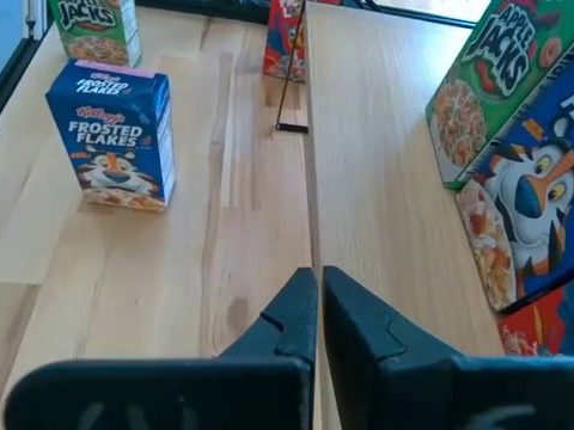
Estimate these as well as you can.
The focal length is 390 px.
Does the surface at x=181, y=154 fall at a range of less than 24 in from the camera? yes
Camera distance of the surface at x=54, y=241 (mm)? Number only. 325
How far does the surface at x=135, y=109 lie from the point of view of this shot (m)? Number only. 0.265
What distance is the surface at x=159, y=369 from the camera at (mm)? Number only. 35
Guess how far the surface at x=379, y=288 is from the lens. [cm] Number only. 18.5
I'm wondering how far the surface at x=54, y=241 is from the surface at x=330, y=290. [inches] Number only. 12.4
